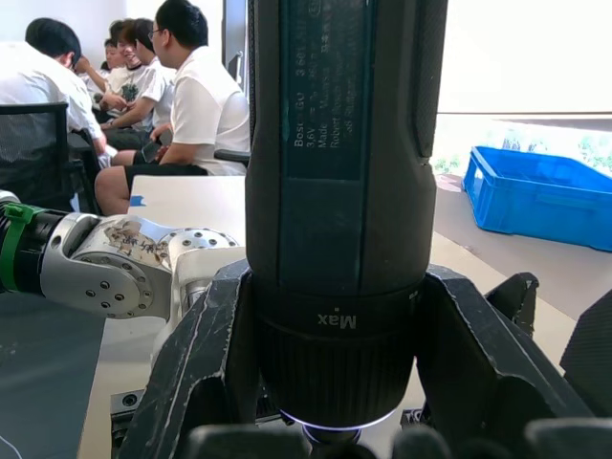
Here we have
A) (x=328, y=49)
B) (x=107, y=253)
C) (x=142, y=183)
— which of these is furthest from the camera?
(x=142, y=183)

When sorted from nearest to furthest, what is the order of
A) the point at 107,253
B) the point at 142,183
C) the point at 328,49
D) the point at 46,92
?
the point at 328,49 → the point at 107,253 → the point at 142,183 → the point at 46,92

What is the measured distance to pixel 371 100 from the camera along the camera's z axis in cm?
6.1

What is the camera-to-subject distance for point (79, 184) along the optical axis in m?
1.34

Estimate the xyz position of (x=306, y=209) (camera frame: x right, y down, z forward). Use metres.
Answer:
(0.000, -0.003, 0.066)

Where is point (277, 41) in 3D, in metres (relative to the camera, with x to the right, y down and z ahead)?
(-0.005, -0.030, 0.061)

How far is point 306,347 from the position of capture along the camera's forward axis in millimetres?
73

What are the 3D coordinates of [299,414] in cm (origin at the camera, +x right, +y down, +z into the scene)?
(-0.1, 4.1, 8.2)

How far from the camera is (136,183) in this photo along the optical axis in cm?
61.2

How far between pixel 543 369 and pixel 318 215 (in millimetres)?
43

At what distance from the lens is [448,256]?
454mm

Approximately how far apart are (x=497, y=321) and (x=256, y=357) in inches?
1.94

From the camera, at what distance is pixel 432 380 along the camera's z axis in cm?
7.6

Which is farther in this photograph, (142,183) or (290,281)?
(142,183)

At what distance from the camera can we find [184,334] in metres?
0.06

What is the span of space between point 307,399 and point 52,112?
1336mm

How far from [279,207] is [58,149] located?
1425 millimetres

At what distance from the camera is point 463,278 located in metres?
0.08

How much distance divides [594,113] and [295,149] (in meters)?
1.07

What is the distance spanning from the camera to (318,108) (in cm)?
6.2

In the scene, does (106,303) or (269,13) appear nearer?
(269,13)

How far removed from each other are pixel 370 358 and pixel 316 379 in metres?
0.01

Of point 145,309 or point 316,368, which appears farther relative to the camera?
point 145,309
